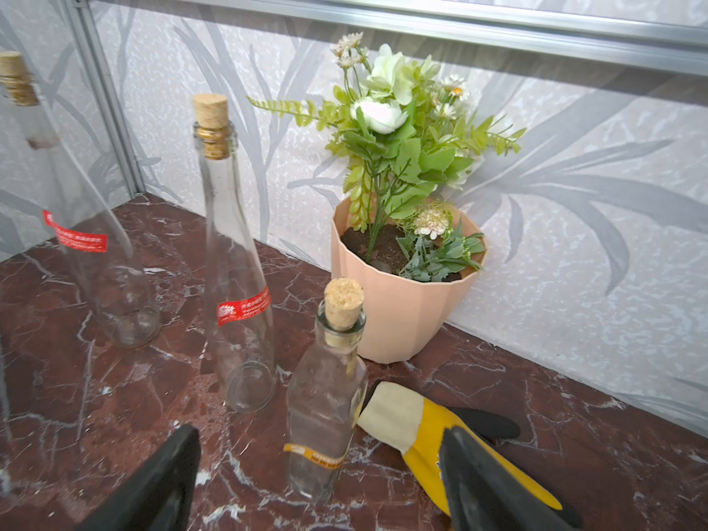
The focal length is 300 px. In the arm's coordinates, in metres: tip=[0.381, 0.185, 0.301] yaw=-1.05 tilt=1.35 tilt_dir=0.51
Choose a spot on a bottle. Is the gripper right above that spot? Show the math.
Bottle: pixel (96, 248)
Spot straight below the gripper: below the picture
Gap right in the picture ≈ -0.251 m
Gap up in the picture ≈ 0.232 m
Picture right, in the arm's axes = (cos(yaw), sin(yaw)) = (cos(-1.05), sin(-1.05)) = (0.498, -0.867)
Picture up, in the arm's axes = (-sin(yaw), cos(yaw)) = (0.867, 0.498)
Move = gap right * picture right + gap up * picture up = -0.251 * (0.498, -0.867) + 0.232 * (0.867, 0.498) = (0.076, 0.333) m
New position = tip + move = (0.381, 0.185) + (0.076, 0.333) = (0.457, 0.518) m
Distance to move = sqrt(0.076^2 + 0.333^2) = 0.342 m
Lined up (within 0.02 m)? 0.342 >= 0.02, so no
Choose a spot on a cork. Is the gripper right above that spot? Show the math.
Cork: pixel (344, 292)
Spot straight below the gripper: below the picture
Gap right in the picture ≈ 0.013 m
Gap up in the picture ≈ 0.079 m
Picture right, in the arm's axes = (cos(yaw), sin(yaw)) = (cos(-1.05), sin(-1.05)) = (0.498, -0.867)
Picture up, in the arm's axes = (-sin(yaw), cos(yaw)) = (0.867, 0.498)
Move = gap right * picture right + gap up * picture up = 0.013 * (0.498, -0.867) + 0.079 * (0.867, 0.498) = (0.075, 0.028) m
New position = tip + move = (0.381, 0.185) + (0.075, 0.028) = (0.456, 0.213) m
Distance to move = sqrt(0.075^2 + 0.028^2) = 0.080 m
Lined up (within 0.02 m)? 0.080 >= 0.02, so no
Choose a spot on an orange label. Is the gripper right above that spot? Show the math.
Orange label: pixel (235, 310)
Spot straight below the gripper: below the picture
Gap right in the picture ≈ -0.074 m
Gap up in the picture ≈ 0.147 m
Picture right, in the arm's axes = (cos(yaw), sin(yaw)) = (cos(-1.05), sin(-1.05)) = (0.498, -0.867)
Picture up, in the arm's axes = (-sin(yaw), cos(yaw)) = (0.867, 0.498)
Move = gap right * picture right + gap up * picture up = -0.074 * (0.498, -0.867) + 0.147 * (0.867, 0.498) = (0.091, 0.137) m
New position = tip + move = (0.381, 0.185) + (0.091, 0.137) = (0.472, 0.322) m
Distance to move = sqrt(0.091^2 + 0.137^2) = 0.164 m
Lined up (within 0.02 m)? 0.164 >= 0.02, so no
